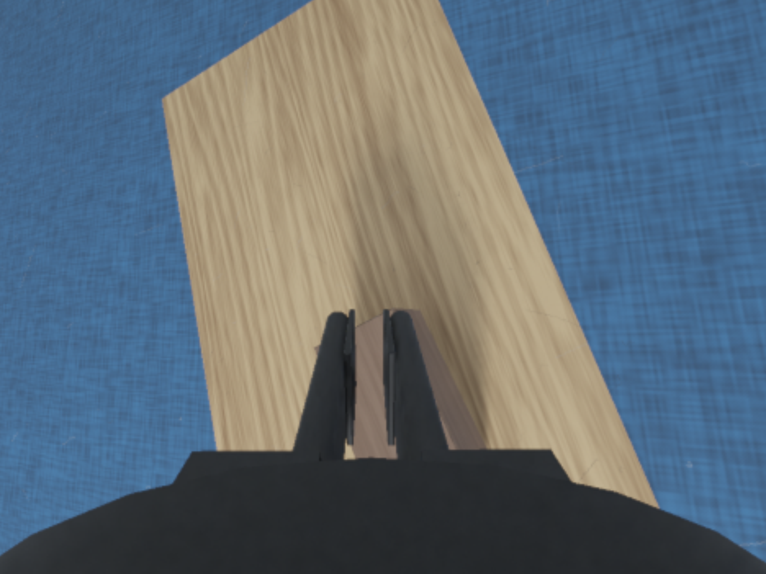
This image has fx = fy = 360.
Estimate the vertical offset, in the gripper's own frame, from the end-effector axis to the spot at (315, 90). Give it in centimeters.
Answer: 10.8 up
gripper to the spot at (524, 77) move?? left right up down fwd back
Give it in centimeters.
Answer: 10.8 right, 10.5 up and 18.8 forward
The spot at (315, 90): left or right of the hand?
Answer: left
